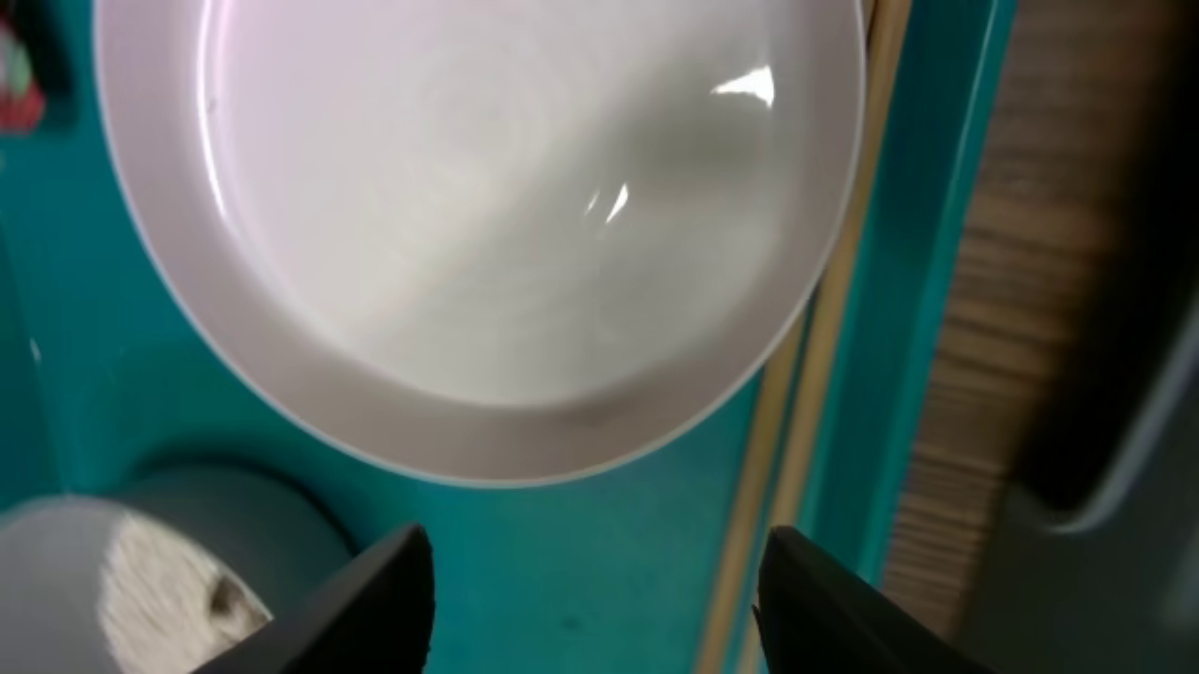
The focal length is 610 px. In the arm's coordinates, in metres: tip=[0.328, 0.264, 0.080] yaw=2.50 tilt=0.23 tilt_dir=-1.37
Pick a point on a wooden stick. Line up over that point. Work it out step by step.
Wooden stick: at (885, 53)
Going straight down, the gripper lands at: (643, 387)
Offset right in the image: about 0.053 m
Offset up in the image: about 0.083 m
Image right, in the arm's axes = (cos(yaw), sin(yaw)) = (cos(2.50), sin(2.50)) = (-0.801, 0.598)
Image up, in the arm's axes = (-sin(yaw), cos(yaw)) = (-0.598, -0.801)
Move = offset right * image right + offset up * image up = 0.053 * (-0.801, 0.598) + 0.083 * (-0.598, -0.801) = (-0.092, -0.035) m
Target = tip + move = (0.328, 0.264) + (-0.092, -0.035) = (0.236, 0.229) m
Length of the move = sqrt((-0.092)^2 + (-0.035)^2) = 0.098 m
Already lined up (within 0.02 m)? 0.098 >= 0.02, so no
